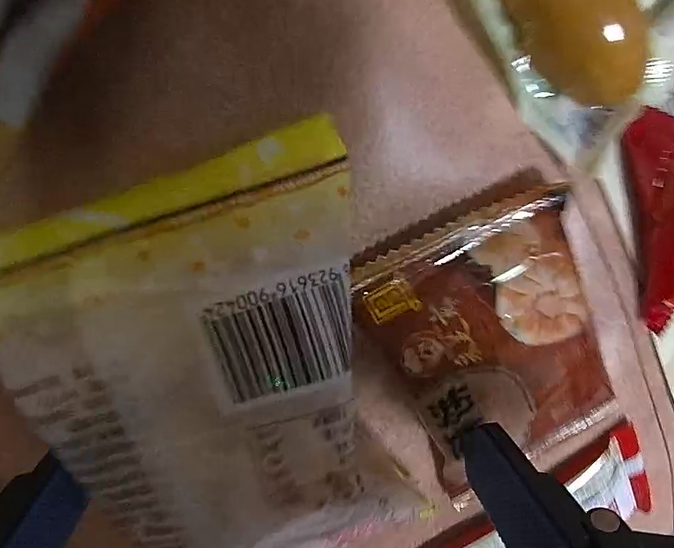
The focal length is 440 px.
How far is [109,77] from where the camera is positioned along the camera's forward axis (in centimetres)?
9.1

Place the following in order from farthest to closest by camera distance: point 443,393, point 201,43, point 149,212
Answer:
point 443,393, point 201,43, point 149,212

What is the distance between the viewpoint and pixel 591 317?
5.04 inches

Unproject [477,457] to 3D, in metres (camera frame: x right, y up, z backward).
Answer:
(0.040, -0.050, -0.111)

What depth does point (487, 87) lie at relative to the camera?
0.11 metres

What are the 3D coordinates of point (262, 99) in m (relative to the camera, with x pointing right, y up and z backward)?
(-0.017, 0.042, -0.099)

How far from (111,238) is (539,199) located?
107 mm

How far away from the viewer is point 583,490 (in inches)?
5.73

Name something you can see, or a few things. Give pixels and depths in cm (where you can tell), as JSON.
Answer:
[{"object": "brown shrimp-picture packet", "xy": [488, 326], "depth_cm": 11.9}, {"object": "barcode", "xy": [280, 341]}, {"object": "brown snack", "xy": [575, 24], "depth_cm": 9.2}, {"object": "pink cloth", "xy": [208, 24], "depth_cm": 9.1}]

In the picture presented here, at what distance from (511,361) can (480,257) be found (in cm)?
3.3

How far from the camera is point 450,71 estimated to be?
0.11 m

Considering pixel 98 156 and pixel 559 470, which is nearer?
pixel 98 156

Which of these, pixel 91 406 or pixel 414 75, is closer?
pixel 91 406

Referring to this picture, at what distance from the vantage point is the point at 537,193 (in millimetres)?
116

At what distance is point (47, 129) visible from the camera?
0.297 ft

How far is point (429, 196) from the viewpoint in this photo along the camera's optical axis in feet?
0.38

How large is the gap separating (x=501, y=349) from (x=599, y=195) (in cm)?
5.9

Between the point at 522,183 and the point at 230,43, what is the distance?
8.6 centimetres
